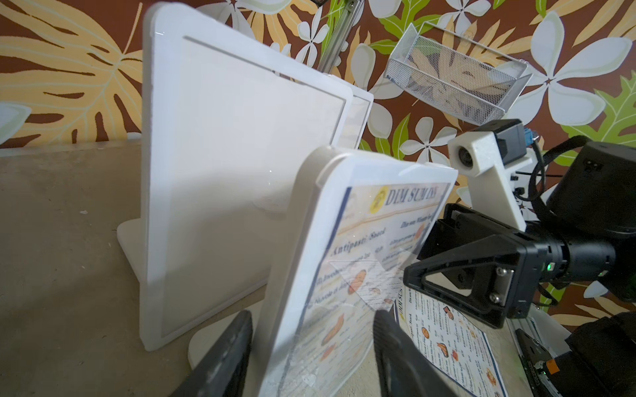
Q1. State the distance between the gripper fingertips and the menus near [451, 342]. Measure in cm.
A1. 37.6 cm.

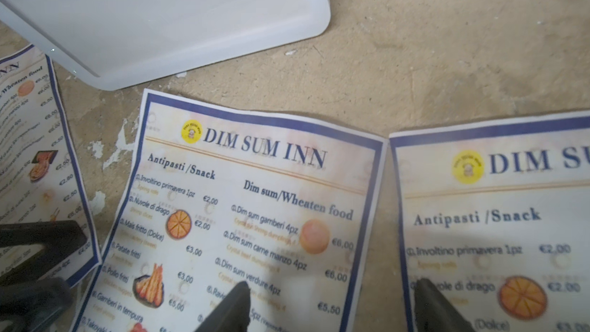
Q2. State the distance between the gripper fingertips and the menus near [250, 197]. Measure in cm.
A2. 6.0 cm.

